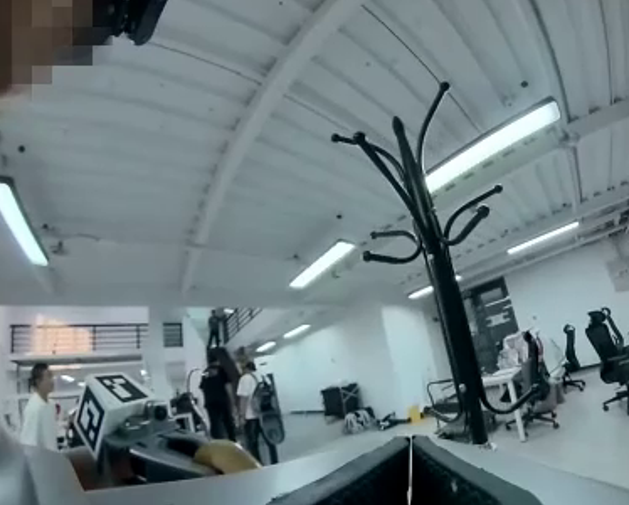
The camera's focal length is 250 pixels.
closer to camera: the rack seen at column 441, row 275 or the spot at pixel column 569, row 256? Use a full sentence.
=> Comparing the rack seen at column 441, row 275 with the spot at pixel column 569, row 256, the nearer to the camera is the rack seen at column 441, row 275.
Which sits further from the lens, the spot at pixel column 325, row 382 or the spot at pixel column 268, row 202? Use a full sentence.
=> Seen from the camera, of the spot at pixel column 268, row 202 and the spot at pixel column 325, row 382 the further one is the spot at pixel column 325, row 382.
Tell me the distance from the camera to the spot at pixel column 628, row 241. Measure in m. Use a full sentence.
=> The range from the camera to the spot at pixel column 628, row 241 is 2.31 m.
how about the spot at pixel column 251, row 199, is it farther than 1.5 m from the camera
=> Yes.
